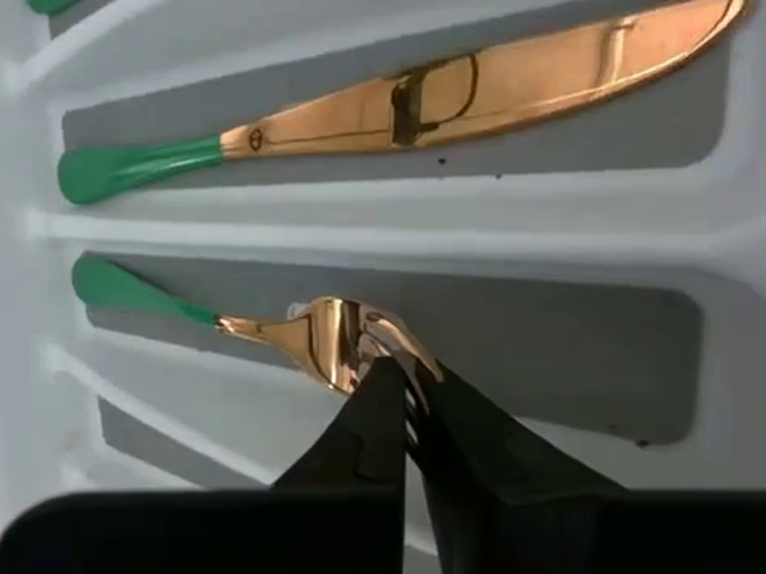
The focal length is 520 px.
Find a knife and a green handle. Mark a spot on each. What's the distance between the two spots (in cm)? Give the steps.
Knife: pixel (479, 94), depth ≈ 11.5 cm
Green handle: pixel (102, 172), depth ≈ 19.4 cm
Gap across the image ≈ 12.3 cm
Depth gap = 19.4 - 11.5 = 7.9 cm
Total distance = √(gap across the image² + depth gap²) = √(12.3² + 7.9²) = 14.6 cm
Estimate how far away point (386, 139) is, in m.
0.129
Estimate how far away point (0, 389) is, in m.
0.210
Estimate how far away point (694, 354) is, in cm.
10.3
